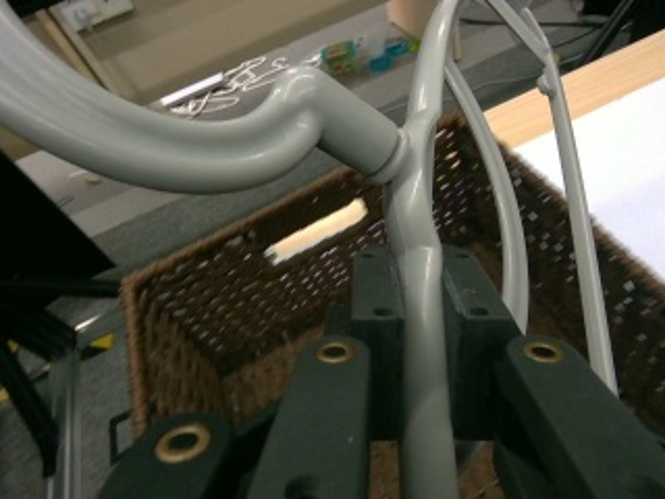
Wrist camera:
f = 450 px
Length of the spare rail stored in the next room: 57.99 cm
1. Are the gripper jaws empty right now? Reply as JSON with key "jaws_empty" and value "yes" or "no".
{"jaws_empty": "no"}
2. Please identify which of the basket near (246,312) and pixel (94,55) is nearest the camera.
The basket near (246,312).
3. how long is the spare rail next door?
57.99 cm
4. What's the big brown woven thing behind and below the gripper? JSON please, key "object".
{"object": "wicker basket"}
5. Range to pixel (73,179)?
Around 194.0 centimetres.
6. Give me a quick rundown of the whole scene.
A dark gripper is holding a grey plastic coat hanger over a brown wicker basket. Behind it is a grey floor with some white cable-like clutter and a few colourful items near the wall. A light wood surface with something white on it is at the right.
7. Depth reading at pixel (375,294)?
Around 8.5 centimetres.
